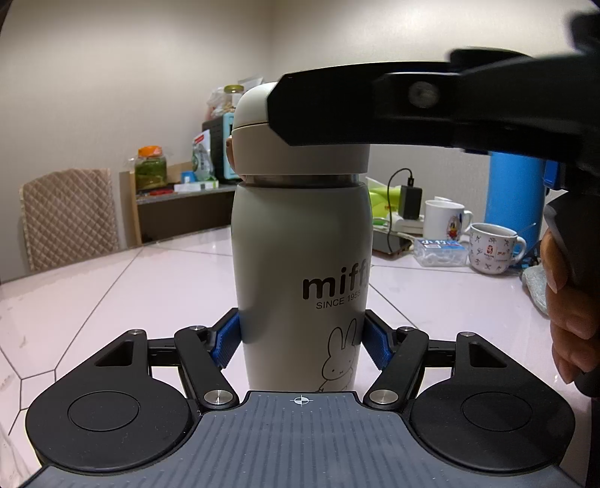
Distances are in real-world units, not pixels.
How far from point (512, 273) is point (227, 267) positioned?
0.47m

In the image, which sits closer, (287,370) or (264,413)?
(264,413)

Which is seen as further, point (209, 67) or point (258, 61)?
point (258, 61)

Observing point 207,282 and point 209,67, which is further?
point 209,67

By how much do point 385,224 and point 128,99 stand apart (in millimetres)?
1229

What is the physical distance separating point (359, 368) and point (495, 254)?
29.4 centimetres

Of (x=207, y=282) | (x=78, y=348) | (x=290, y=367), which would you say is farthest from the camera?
(x=207, y=282)

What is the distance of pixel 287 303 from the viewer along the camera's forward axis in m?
0.11

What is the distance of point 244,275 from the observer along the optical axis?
115mm

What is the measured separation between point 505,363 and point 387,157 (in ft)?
3.75

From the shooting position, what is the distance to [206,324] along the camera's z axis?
0.27 m

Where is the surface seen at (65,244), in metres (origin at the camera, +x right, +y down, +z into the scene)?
(-0.931, -0.014, 0.822)

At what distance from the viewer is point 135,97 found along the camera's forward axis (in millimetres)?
1005

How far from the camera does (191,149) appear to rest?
1269 mm

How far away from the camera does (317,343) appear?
115mm

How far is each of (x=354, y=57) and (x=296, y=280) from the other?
4.330 ft

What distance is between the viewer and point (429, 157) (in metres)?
0.96

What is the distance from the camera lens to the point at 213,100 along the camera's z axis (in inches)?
45.58

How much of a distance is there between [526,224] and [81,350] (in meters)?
0.64

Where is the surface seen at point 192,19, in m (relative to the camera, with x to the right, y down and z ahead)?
(-0.569, -1.205, 1.037)

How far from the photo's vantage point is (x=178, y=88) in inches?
44.54

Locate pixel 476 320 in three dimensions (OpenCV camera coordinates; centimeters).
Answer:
(19.5, 8.1, 26.0)

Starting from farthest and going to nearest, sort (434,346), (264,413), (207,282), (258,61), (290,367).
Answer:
(258,61) → (207,282) → (290,367) → (434,346) → (264,413)
